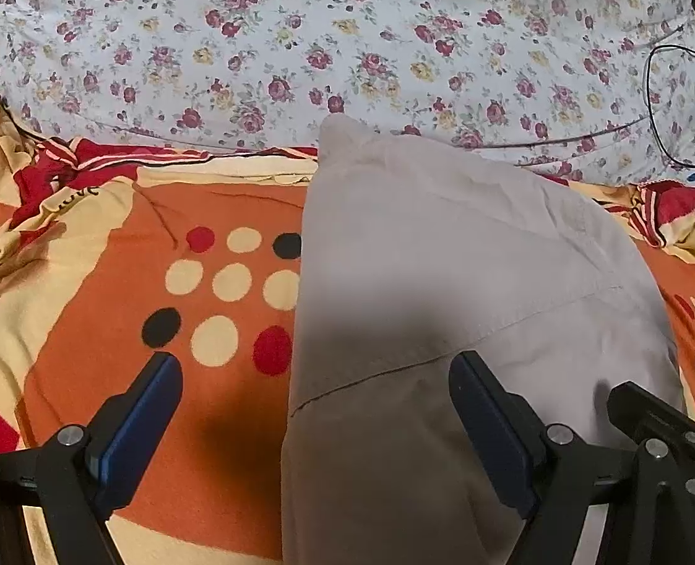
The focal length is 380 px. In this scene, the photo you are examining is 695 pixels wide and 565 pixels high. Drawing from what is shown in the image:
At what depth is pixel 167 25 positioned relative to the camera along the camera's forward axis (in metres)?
0.35

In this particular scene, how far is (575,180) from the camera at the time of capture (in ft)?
1.44

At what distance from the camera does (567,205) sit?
0.685ft

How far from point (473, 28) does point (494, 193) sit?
318 mm

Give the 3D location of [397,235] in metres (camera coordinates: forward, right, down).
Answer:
(0.196, 0.026, -0.024)

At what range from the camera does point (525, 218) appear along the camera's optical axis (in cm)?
20.1

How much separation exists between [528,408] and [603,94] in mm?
524

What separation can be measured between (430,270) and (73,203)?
0.34 meters

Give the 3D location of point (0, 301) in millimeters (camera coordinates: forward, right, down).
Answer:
(206, -268, 22)

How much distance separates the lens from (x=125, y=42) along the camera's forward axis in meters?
0.35

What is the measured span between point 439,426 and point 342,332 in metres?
0.06

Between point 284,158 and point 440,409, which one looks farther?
point 284,158

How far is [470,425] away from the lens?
9.9cm

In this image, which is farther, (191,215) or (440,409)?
(191,215)

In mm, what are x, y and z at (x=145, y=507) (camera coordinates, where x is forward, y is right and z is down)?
(148, -98, 117)

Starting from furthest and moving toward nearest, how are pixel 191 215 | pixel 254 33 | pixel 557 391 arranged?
1. pixel 254 33
2. pixel 191 215
3. pixel 557 391

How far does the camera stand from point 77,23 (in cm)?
33.8

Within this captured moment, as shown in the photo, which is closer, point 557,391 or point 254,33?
point 557,391

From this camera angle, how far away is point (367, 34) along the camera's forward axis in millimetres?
372

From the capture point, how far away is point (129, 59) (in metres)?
0.36

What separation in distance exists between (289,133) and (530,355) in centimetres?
35.1

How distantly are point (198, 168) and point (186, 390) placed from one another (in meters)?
0.27

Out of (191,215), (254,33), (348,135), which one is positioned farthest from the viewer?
(254,33)
